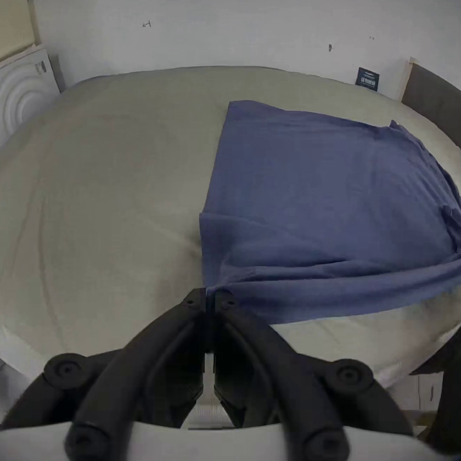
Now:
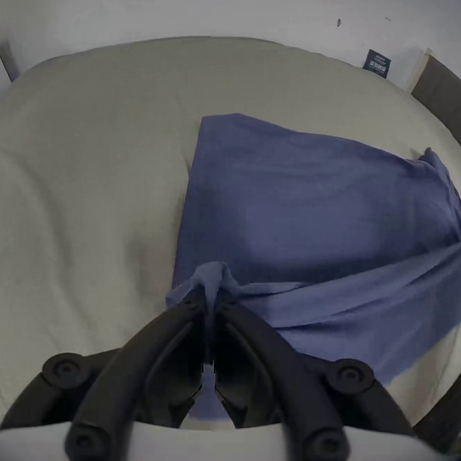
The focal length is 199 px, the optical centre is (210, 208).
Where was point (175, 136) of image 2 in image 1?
[213, 112]
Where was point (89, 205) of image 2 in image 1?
[165, 136]
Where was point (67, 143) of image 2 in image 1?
[141, 115]
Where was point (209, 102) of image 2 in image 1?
[232, 99]
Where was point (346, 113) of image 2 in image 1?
[326, 107]
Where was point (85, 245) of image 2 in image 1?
[163, 149]
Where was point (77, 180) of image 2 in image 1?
[154, 128]
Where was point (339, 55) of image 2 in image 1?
[333, 75]
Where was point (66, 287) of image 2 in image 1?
[147, 167]
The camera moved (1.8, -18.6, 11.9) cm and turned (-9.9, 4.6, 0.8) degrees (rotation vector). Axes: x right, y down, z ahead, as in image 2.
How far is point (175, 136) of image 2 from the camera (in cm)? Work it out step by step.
Same point in image 1: (213, 112)
Lens distortion: too large to triangulate
Depth ≈ 24.6 cm
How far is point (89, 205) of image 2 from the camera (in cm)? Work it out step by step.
Same point in image 1: (165, 136)
Lens distortion: too large to triangulate
Depth ≈ 19.2 cm
